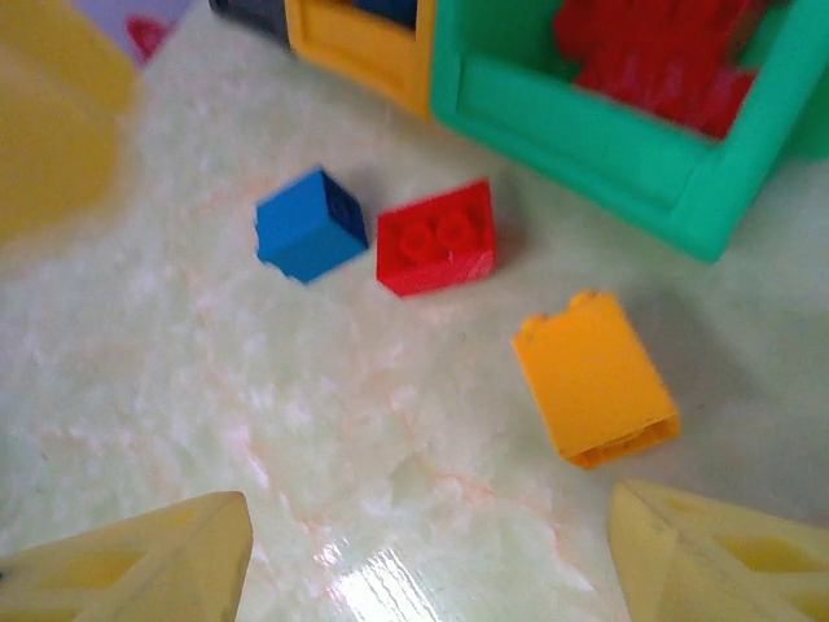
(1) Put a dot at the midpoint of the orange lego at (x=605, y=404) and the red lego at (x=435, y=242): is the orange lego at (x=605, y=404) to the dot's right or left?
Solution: right
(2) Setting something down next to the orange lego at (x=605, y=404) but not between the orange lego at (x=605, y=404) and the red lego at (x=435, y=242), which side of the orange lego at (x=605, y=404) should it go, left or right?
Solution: right
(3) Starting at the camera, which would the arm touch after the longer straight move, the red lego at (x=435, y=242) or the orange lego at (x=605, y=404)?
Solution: the red lego
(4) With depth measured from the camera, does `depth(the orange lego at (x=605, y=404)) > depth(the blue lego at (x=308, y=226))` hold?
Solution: no
